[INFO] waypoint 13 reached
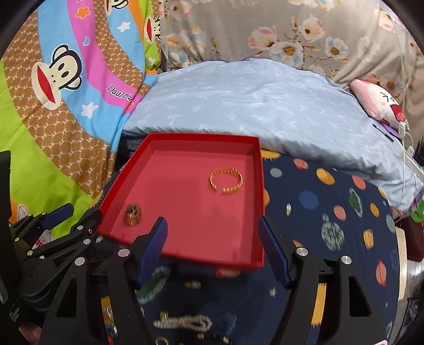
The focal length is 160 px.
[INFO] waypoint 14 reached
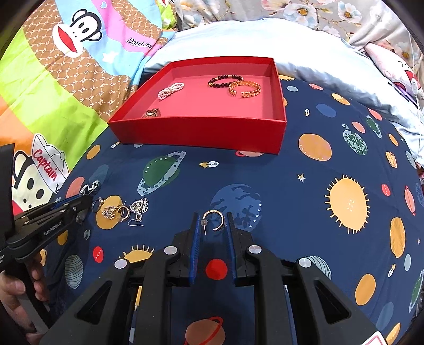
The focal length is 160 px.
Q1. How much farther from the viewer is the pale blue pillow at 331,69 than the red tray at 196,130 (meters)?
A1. approximately 0.082 m

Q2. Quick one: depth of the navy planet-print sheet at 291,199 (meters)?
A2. approximately 0.151 m

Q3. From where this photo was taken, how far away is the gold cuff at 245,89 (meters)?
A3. approximately 0.272 m

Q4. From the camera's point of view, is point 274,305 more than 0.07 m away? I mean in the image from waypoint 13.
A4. yes

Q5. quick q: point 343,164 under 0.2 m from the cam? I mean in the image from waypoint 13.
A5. no

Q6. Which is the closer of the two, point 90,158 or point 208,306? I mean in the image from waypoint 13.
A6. point 208,306

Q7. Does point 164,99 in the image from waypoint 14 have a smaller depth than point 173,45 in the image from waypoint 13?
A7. yes

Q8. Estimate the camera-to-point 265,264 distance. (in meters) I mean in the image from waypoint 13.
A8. approximately 0.191 m

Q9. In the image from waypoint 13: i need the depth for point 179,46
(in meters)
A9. approximately 0.811 m

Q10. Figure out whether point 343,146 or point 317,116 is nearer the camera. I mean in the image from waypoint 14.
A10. point 343,146

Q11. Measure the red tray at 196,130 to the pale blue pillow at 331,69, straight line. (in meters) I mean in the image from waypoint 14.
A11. approximately 0.395 m

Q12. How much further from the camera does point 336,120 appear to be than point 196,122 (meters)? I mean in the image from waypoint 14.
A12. approximately 0.038 m

